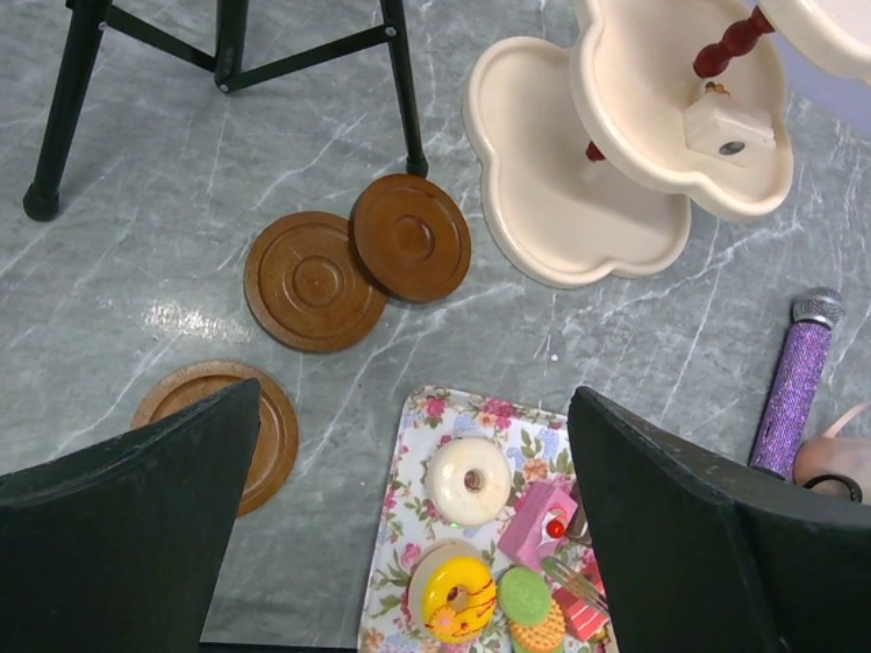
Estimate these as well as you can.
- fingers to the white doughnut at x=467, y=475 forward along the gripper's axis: 101 mm.
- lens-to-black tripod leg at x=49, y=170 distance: 315 mm.
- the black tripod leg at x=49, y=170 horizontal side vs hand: Left.
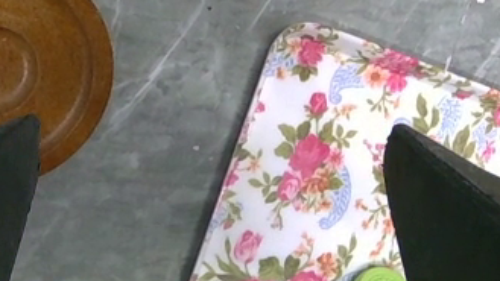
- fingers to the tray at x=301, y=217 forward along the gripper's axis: 72 mm.
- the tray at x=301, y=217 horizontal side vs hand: Right.
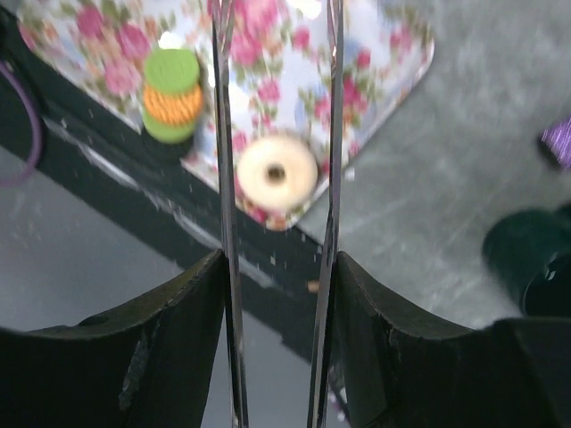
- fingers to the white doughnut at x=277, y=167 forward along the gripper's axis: 138 mm.
